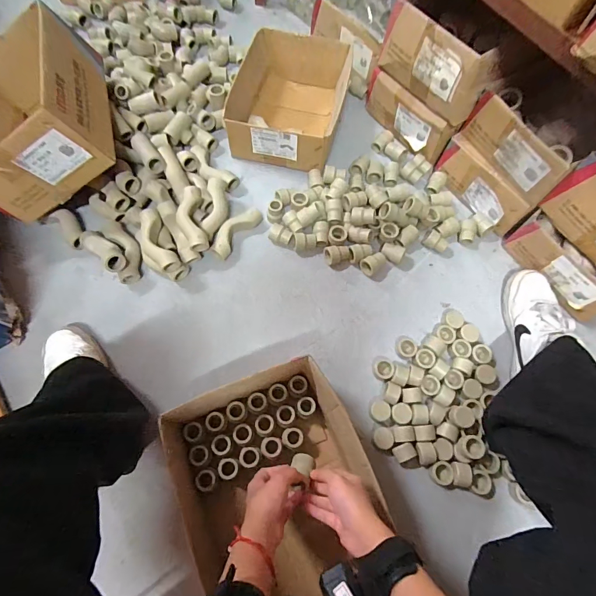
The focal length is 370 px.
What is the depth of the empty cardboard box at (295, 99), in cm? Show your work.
Edge pixels: (296, 33), (271, 165)
True size ≈ 28.7 cm
Size in pixels = √((296 − 271)² + (165 − 33)²) = 134 px
Distance from the camera = focal length × true size ÷ size in pixels = 370 × 28.7 ÷ 134 = 79.2 cm
